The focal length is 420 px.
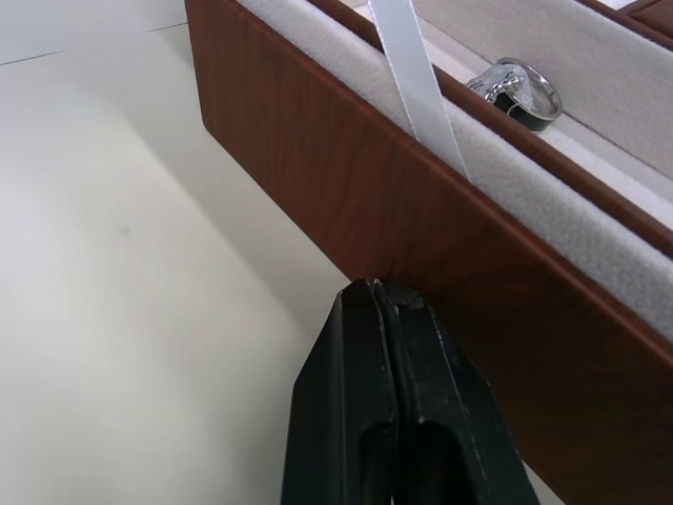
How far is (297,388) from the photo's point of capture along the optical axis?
2.54 inches

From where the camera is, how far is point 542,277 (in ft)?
0.21

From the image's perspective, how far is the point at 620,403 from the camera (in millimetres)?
65

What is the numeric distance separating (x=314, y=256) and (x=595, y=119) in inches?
3.54

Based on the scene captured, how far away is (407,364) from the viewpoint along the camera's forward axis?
63 millimetres

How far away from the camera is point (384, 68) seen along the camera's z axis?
2.91 inches

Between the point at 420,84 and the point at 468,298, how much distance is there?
40mm

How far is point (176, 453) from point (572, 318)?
0.265ft

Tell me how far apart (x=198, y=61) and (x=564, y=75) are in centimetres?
10.7

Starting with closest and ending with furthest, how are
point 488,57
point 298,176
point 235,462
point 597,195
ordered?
point 597,195
point 235,462
point 298,176
point 488,57

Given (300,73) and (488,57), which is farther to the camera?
(488,57)

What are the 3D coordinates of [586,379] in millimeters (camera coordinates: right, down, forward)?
(41, 21, 68)

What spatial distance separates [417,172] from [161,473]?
79 millimetres

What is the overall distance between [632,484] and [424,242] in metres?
0.06

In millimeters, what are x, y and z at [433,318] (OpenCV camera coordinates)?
(18, 12, 77)

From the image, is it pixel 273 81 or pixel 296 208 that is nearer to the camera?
pixel 273 81

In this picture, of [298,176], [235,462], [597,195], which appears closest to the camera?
[597,195]

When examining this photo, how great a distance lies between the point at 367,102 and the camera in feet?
0.26

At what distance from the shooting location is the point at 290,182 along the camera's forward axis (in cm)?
11.5

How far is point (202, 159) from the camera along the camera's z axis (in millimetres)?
138

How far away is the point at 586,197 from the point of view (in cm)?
6.1

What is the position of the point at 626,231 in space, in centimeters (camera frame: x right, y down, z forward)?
(4.1, -0.3, 5.8)
